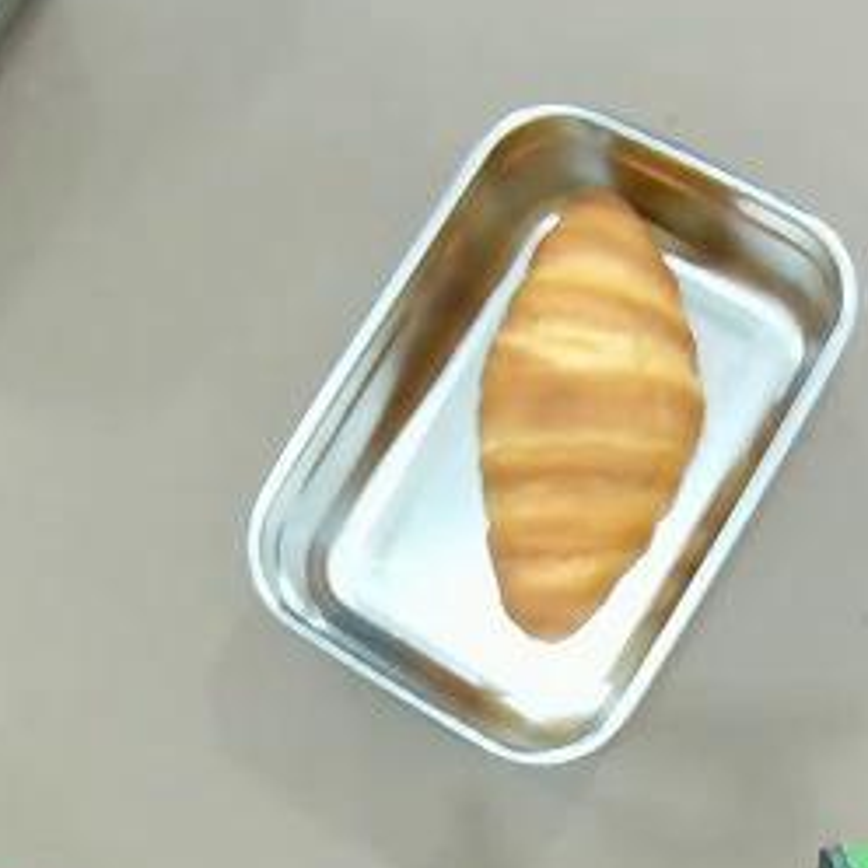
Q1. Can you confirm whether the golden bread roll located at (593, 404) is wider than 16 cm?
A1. No.

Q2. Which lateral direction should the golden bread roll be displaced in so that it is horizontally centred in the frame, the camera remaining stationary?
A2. left

